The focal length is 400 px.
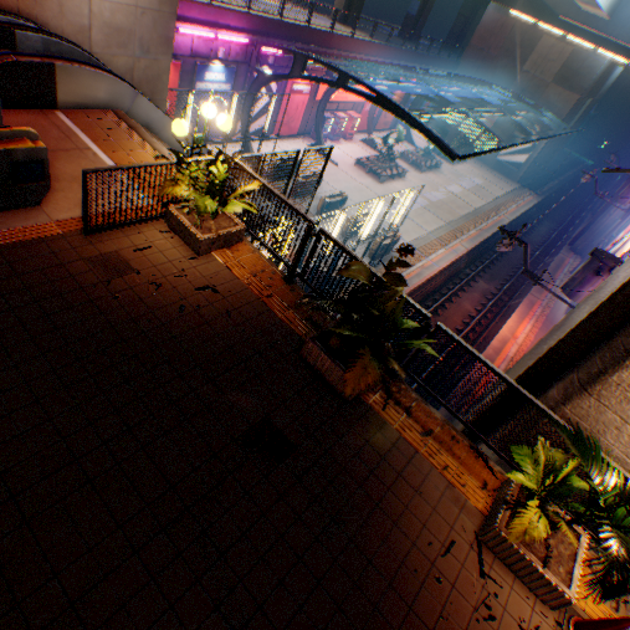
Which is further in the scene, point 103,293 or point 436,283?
point 436,283

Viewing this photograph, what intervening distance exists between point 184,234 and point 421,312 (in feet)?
14.1

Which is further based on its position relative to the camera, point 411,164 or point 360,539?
point 411,164

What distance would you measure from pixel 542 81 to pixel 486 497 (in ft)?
147

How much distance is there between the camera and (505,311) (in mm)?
24567

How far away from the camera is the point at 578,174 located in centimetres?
6042

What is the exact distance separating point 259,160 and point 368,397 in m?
5.60

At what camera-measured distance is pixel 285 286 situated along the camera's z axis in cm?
735

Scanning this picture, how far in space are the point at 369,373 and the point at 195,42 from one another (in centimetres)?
2075

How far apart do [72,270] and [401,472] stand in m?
5.60

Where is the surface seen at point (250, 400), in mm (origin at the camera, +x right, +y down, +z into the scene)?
(-883, 1143, 5468)

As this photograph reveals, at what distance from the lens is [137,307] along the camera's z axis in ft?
19.2

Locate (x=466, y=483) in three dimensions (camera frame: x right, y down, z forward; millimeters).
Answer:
(2126, 2351, 5788)

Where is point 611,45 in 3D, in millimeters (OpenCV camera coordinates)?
(20896, -19067, 27261)

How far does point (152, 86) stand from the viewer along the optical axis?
14499mm

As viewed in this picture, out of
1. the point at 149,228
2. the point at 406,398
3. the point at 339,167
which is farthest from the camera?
the point at 339,167

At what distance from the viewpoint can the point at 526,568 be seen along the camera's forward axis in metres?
4.92

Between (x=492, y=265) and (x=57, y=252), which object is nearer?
(x=57, y=252)

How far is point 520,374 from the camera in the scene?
281 inches

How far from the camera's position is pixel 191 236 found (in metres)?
6.89

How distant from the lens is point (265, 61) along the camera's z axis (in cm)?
2263

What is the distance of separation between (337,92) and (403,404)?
26.0 m

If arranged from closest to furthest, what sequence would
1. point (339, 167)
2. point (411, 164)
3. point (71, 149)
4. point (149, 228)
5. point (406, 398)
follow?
point (406, 398) < point (149, 228) < point (71, 149) < point (339, 167) < point (411, 164)
